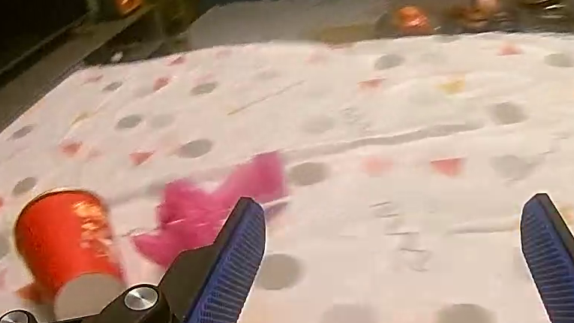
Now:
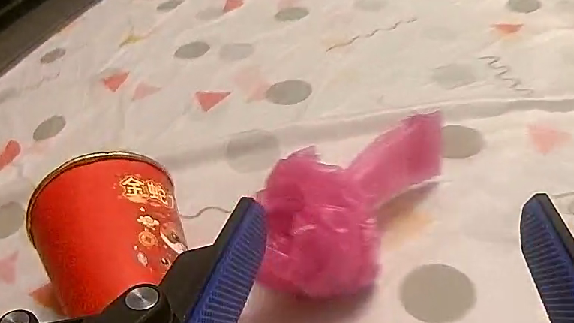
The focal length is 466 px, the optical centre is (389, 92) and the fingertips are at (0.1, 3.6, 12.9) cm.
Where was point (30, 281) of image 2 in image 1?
[18, 287]
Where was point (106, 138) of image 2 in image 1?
[68, 189]
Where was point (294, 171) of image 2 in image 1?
[175, 193]
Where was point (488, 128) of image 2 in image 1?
[335, 161]
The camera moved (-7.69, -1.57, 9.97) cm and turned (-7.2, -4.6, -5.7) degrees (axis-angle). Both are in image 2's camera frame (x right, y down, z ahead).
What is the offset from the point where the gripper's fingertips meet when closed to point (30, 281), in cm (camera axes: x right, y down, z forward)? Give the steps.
Match in image 1: (18, 287)
Lens distortion: too large to triangulate
Depth by eye ≈ 17.6 cm
Right of the camera ≈ -19.0 cm
Down from the camera ≈ 10.0 cm
From the fingertips = (right, down, depth) - fingertips = (-19.0, 10.0, 17.6) - (0.1, 3.6, 12.9) = (-19.1, 6.4, 4.7) cm
Would closing now pinch that exact spot? no
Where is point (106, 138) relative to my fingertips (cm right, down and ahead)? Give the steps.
Match in image 1: (68, 189)
Lens distortion: too large to triangulate
Depth by eye ≈ 27.7 cm
Right of the camera ≈ -19.5 cm
Down from the camera ≈ 3.2 cm
From the fingertips = (right, down, depth) - fingertips = (-19.5, 3.2, 27.7) - (0.1, 3.6, 12.9) = (-19.6, -0.4, 14.8) cm
Would closing now pinch that exact spot? no
